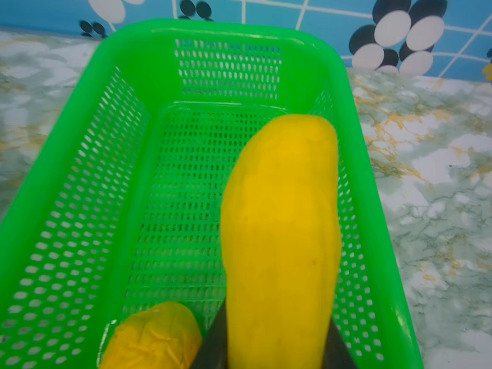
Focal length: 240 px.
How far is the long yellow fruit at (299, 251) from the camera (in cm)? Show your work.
Actual size: about 3.8 cm
Opposite edges: (222, 251), (341, 251)
Size in pixels = 341 - 222 = 119 px
Distance = focal length * actual size / size in pixels = 240 * 3.8 / 119 = 7.7 cm
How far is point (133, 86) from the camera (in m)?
0.279
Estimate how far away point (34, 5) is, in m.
0.397
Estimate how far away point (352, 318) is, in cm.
18.8
